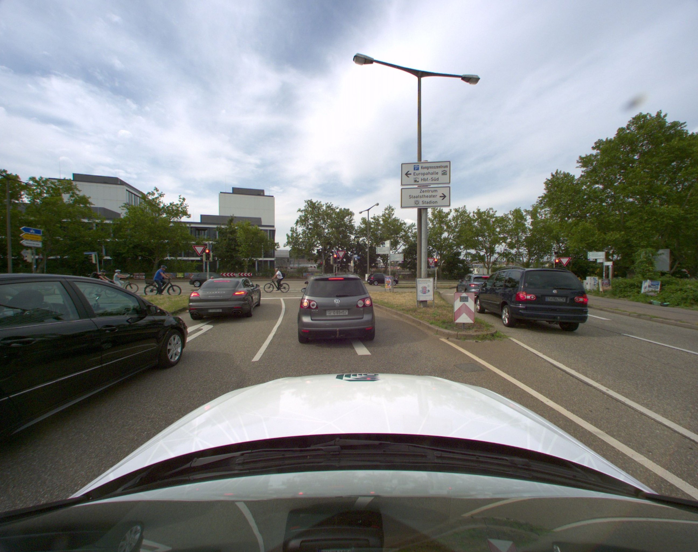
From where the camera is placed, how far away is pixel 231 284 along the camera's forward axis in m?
9.32

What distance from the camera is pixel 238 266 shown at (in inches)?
1634

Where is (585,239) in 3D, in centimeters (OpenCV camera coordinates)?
(2869, -431, 3242)

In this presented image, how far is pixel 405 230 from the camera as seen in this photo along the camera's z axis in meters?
46.4

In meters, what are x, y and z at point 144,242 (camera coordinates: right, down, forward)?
(-27.98, -4.22, 34.87)

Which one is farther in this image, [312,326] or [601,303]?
[601,303]

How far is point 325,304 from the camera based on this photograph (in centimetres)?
546

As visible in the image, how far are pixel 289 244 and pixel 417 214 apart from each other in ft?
114

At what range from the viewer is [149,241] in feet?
116

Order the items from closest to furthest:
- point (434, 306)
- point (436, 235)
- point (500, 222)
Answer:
point (434, 306) → point (436, 235) → point (500, 222)

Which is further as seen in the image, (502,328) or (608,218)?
(608,218)

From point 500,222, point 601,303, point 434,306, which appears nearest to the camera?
point 434,306

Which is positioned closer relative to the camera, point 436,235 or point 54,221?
point 54,221

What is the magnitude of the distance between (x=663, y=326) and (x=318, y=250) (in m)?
41.4

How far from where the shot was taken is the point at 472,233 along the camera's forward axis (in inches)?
1906

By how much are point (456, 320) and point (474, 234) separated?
4727 centimetres

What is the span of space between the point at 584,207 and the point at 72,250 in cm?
6596

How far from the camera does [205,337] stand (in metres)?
6.41

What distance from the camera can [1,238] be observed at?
95.7ft

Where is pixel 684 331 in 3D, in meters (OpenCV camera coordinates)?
(9.63, 1.65, 7.60)

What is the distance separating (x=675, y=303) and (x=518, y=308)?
42.1 ft

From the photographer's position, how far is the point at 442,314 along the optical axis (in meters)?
8.30

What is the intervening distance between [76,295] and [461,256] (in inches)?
2253
